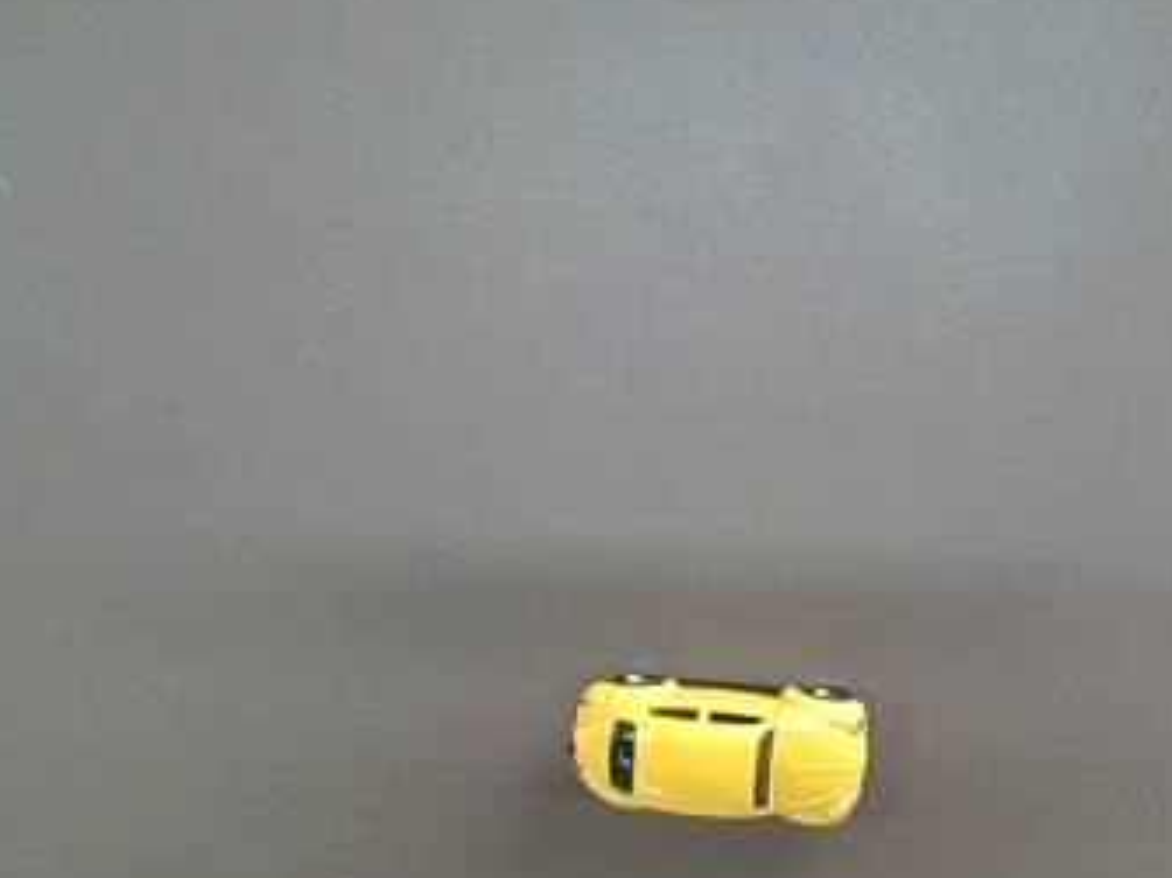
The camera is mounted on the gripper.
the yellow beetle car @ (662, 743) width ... 4.6 cm
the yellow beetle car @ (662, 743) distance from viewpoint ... 46.8 cm
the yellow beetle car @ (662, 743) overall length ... 10.3 cm
